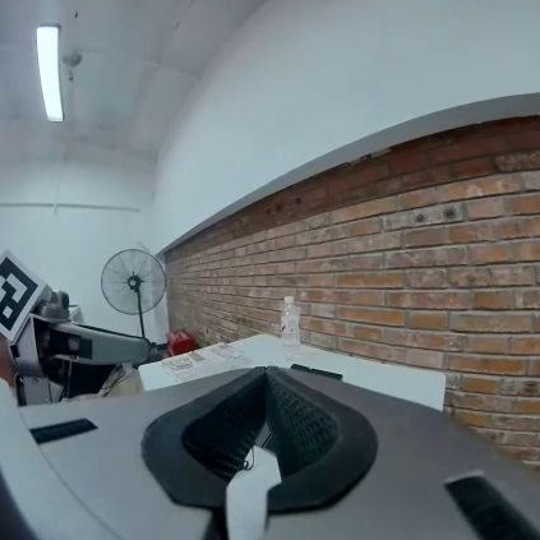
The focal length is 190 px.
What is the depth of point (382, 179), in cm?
53.7
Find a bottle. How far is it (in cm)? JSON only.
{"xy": [291, 318], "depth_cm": 65.2}
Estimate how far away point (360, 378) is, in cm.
48.9
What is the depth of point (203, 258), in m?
1.58
